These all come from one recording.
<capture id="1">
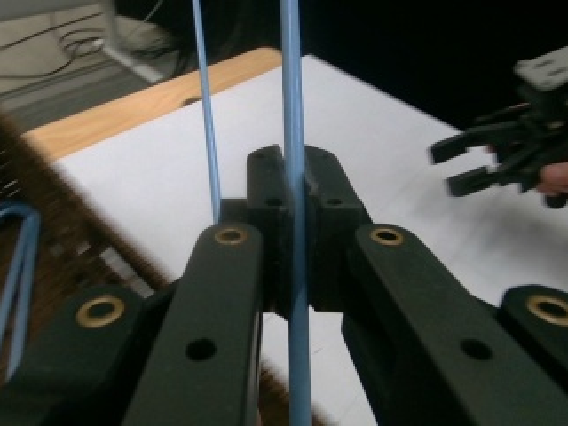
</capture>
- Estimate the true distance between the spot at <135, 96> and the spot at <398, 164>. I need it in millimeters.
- 393 millimetres
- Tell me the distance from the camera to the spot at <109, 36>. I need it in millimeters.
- 1842 millimetres
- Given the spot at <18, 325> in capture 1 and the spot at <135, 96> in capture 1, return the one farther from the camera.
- The spot at <135, 96> in capture 1
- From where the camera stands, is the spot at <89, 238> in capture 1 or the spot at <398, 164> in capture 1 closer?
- The spot at <89, 238> in capture 1
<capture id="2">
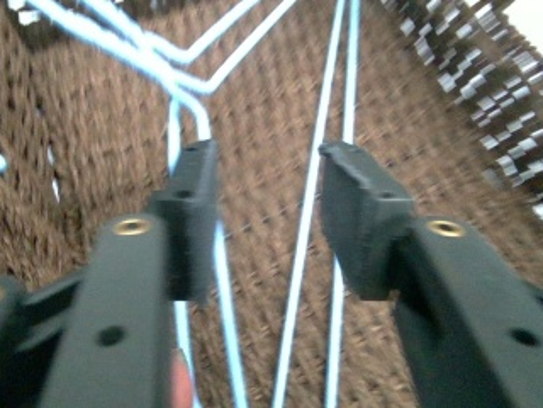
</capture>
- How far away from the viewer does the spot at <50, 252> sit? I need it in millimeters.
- 155 millimetres
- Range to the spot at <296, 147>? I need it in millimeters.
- 225 millimetres
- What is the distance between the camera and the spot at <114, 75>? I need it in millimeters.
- 230 millimetres
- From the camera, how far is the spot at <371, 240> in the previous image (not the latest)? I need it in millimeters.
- 79 millimetres
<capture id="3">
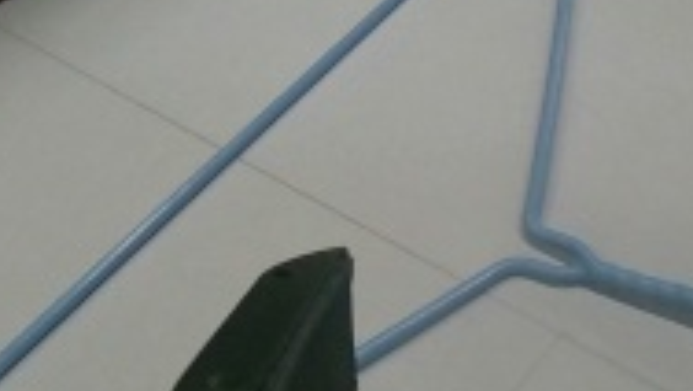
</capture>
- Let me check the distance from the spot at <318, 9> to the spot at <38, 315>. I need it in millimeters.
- 144 millimetres
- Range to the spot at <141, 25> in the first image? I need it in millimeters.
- 2136 millimetres
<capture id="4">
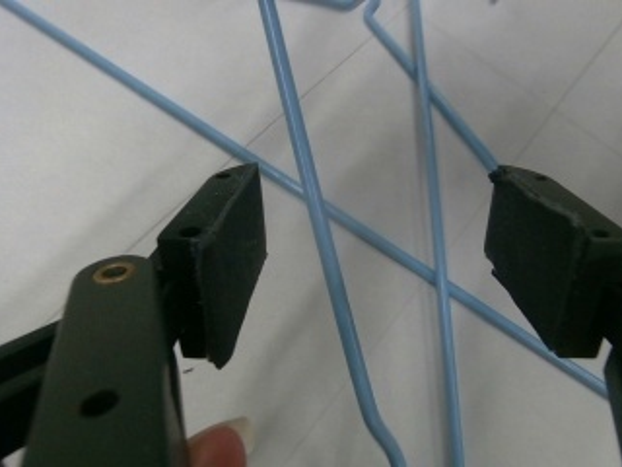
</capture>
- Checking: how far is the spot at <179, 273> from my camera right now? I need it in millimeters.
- 80 millimetres
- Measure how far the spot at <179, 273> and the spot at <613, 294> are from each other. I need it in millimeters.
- 81 millimetres
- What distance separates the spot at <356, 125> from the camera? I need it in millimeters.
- 185 millimetres
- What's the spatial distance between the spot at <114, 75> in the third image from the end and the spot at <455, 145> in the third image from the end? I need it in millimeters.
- 220 millimetres
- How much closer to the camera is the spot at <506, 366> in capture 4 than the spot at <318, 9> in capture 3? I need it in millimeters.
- 155 millimetres
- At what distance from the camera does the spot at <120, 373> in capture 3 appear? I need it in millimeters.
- 207 millimetres
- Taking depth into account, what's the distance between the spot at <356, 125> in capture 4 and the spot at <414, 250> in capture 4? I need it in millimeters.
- 61 millimetres
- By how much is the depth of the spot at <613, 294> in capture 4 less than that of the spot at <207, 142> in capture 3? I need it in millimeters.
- 190 millimetres
